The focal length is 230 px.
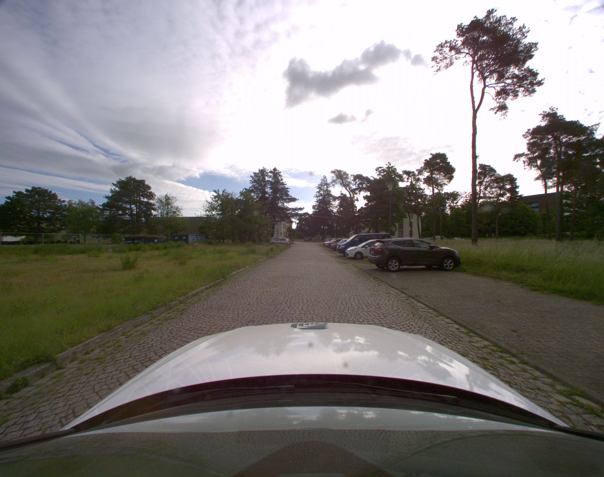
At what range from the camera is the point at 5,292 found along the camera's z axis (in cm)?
636

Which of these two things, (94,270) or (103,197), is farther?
(103,197)

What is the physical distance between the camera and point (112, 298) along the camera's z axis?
18.1 feet

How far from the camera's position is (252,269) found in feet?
38.3

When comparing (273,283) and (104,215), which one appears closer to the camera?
(273,283)

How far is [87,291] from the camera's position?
251 inches

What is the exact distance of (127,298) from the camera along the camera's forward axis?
17.5 feet

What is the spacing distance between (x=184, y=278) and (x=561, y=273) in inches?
482

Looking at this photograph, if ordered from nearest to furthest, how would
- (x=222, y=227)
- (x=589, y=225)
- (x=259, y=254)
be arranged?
(x=259, y=254) → (x=222, y=227) → (x=589, y=225)

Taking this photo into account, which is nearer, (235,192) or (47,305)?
(47,305)

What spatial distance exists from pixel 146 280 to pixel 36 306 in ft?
10.4

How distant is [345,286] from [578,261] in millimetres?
7254

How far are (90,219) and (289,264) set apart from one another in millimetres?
79017

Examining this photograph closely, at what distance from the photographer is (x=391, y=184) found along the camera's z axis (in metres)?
15.5

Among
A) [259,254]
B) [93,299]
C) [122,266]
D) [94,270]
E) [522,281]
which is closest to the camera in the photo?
[93,299]

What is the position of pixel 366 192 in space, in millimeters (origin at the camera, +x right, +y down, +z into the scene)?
(11167, -8150, 41919)

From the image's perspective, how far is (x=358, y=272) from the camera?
10.7m

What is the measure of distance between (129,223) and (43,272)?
195 feet

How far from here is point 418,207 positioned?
65.9 m

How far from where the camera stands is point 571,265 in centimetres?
681

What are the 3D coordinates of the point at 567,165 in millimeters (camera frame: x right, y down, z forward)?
(36476, -9825, 31550)

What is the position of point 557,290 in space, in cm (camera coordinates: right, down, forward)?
(702, 148, 632)

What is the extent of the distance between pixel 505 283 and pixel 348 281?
17.1 feet
